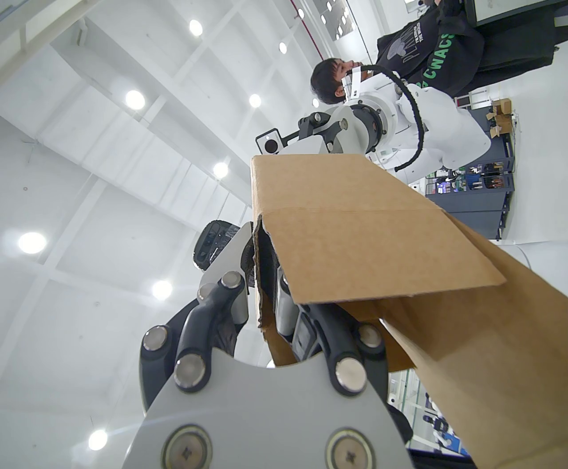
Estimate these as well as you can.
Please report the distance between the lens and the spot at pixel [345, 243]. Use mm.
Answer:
92 mm
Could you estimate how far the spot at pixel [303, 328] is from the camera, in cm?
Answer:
8.0 cm
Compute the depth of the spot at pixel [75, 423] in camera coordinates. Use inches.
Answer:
172.5 in
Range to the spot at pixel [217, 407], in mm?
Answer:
58 mm
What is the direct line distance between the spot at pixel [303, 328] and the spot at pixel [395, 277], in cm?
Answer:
4.1 cm
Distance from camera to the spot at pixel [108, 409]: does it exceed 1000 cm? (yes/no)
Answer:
no
